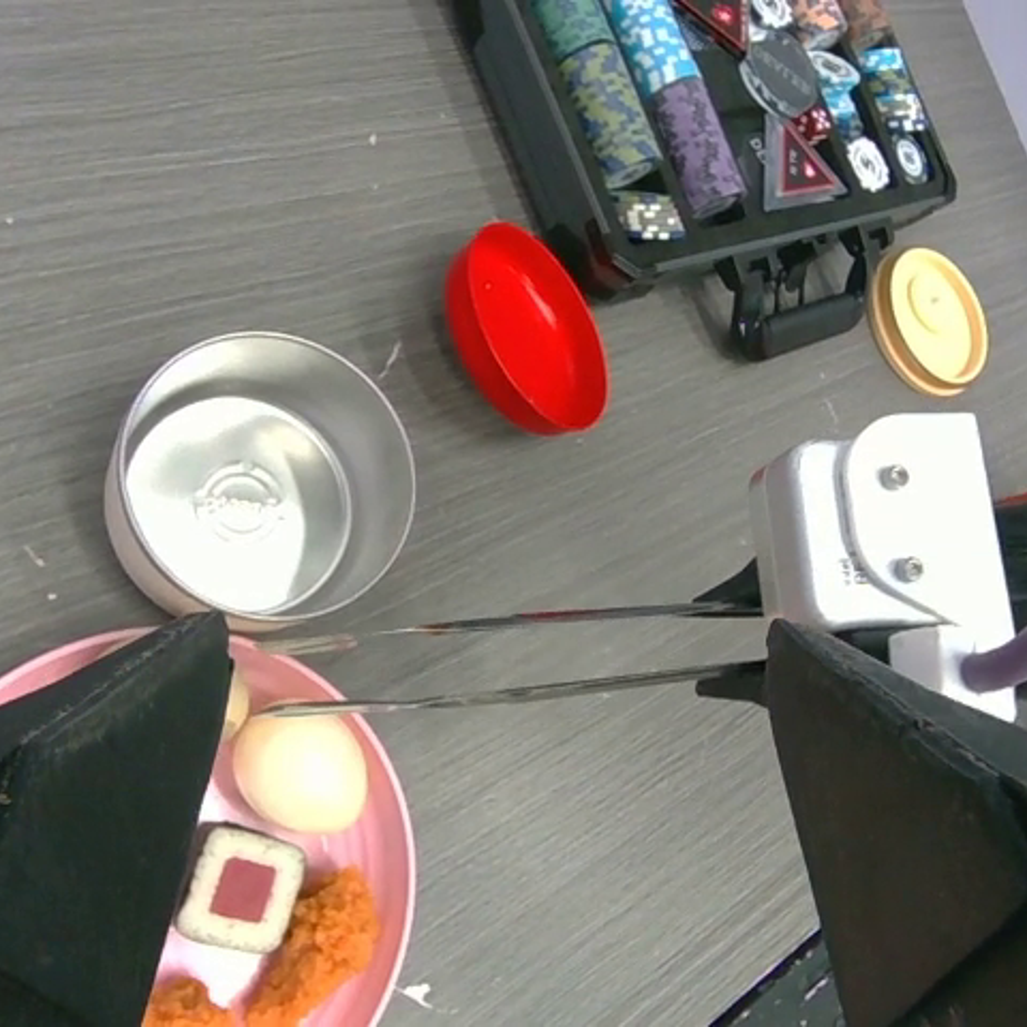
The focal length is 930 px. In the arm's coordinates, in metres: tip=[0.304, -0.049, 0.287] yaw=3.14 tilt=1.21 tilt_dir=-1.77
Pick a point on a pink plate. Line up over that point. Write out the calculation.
Pink plate: at (373, 846)
Where the gripper would land: (197, 729)
Gap right in the picture ~ 0.075 m
Gap up in the picture ~ -0.047 m
Picture right, in the arm's axes = (cos(yaw), sin(yaw)) = (cos(3.14), sin(3.14)) = (-1.000, 0.002)
Picture up, in the arm's axes = (-sin(yaw), cos(yaw)) = (-0.002, -1.000)
Move = gap right * picture right + gap up * picture up = 0.075 * (-1.000, 0.002) + (-0.047) * (-0.002, -1.000) = (-0.075, 0.047) m
Goal = tip + move = (0.304, -0.049) + (-0.075, 0.047) = (0.229, -0.002) m
Distance to move = sqrt((-0.075)**2 + 0.047**2) = 0.089 m
Already lined up (within 0.02 m)? 0.089 >= 0.02, so no
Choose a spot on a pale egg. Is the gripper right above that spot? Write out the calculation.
Pale egg: at (298, 758)
Where the gripper would land: (197, 729)
Gap right in the picture ~ 0.033 m
Gap up in the picture ~ -0.012 m
Picture right, in the arm's axes = (cos(yaw), sin(yaw)) = (cos(3.14), sin(3.14)) = (-1.000, 0.002)
Picture up, in the arm's axes = (-sin(yaw), cos(yaw)) = (-0.002, -1.000)
Move = gap right * picture right + gap up * picture up = 0.033 * (-1.000, 0.002) + (-0.012) * (-0.002, -1.000) = (-0.033, 0.012) m
Goal = tip + move = (0.304, -0.049) + (-0.033, 0.012) = (0.271, -0.037) m
Distance to move = sqrt((-0.033)**2 + 0.012**2) = 0.035 m
Lined up (within 0.02 m)? 0.035 >= 0.02, so no
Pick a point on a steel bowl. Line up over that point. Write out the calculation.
Steel bowl: at (259, 476)
Where the gripper would land: (197, 729)
Gap right in the picture ~ 0.016 m
Gap up in the picture ~ 0.110 m
Picture right, in the arm's axes = (cos(yaw), sin(yaw)) = (cos(3.14), sin(3.14)) = (-1.000, 0.002)
Picture up, in the arm's axes = (-sin(yaw), cos(yaw)) = (-0.002, -1.000)
Move = gap right * picture right + gap up * picture up = 0.016 * (-1.000, 0.002) + 0.110 * (-0.002, -1.000) = (-0.016, -0.110) m
Goal = tip + move = (0.304, -0.049) + (-0.016, -0.110) = (0.288, -0.159) m
Distance to move = sqrt((-0.016)**2 + (-0.110)**2) = 0.111 m
Already lined up (within 0.02 m)? 0.111 >= 0.02, so no
